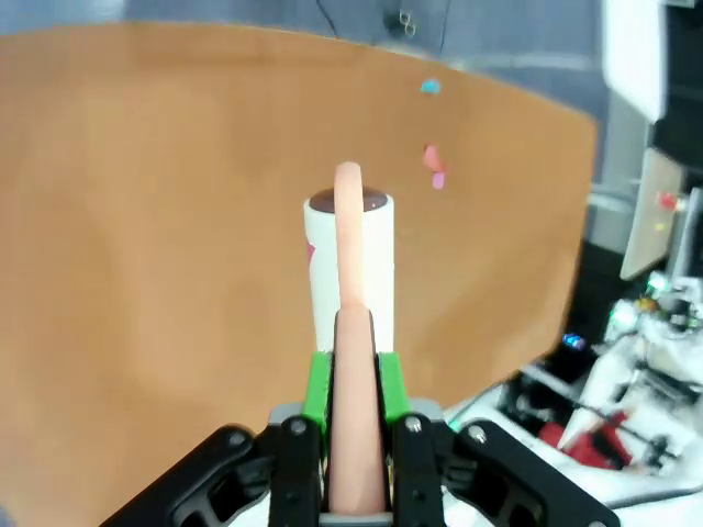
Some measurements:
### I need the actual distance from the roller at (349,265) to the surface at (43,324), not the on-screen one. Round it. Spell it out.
Thirty centimetres

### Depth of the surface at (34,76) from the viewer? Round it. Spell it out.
Twenty-two centimetres

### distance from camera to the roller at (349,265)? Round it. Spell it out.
Sixteen centimetres

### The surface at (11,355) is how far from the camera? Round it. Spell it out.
Twenty-six centimetres

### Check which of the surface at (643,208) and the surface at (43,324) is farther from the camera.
The surface at (643,208)

